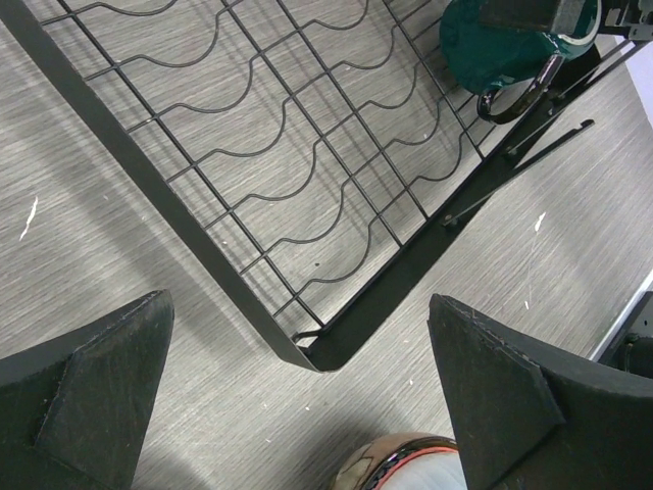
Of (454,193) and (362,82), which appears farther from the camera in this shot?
(454,193)

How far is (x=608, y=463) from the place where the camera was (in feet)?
0.206

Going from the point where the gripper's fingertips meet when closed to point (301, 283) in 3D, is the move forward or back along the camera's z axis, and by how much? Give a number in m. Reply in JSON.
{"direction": "forward", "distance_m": 0.151}

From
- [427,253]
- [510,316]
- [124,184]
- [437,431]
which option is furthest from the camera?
[510,316]

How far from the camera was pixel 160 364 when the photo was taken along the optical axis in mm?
134

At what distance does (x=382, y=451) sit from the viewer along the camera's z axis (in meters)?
0.274

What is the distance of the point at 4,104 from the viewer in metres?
0.239

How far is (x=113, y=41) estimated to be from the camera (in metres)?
0.252

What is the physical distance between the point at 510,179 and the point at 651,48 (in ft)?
1.489

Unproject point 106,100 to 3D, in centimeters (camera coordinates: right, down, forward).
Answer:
(-12.6, -8.3, 24.6)

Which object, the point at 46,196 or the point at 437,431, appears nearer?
the point at 46,196

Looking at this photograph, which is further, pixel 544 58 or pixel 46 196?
pixel 544 58

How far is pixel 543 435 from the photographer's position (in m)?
0.079

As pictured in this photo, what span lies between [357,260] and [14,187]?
21.8 cm

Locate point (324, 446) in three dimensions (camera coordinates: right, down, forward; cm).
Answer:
(-0.1, 14.5, 31.6)

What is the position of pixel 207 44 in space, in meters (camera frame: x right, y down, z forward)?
(-0.077, -0.130, 0.281)

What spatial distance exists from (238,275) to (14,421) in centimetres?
15.6

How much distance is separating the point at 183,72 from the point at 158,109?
0.098ft

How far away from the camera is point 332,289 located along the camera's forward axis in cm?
31.1

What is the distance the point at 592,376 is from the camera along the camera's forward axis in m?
0.077

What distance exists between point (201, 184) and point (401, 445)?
8.01 inches

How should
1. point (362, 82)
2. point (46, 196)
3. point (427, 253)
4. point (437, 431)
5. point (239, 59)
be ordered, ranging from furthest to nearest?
point (437, 431) > point (362, 82) > point (427, 253) > point (239, 59) > point (46, 196)

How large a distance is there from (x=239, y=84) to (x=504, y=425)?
261 mm

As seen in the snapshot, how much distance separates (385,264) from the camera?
330 millimetres

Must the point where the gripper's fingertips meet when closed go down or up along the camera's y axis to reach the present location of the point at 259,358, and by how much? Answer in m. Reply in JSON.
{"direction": "down", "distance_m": 0.059}

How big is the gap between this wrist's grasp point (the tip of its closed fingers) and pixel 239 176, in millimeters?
155

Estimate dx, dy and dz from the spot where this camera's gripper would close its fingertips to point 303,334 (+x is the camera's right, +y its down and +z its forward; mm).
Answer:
(-6, 43, 156)
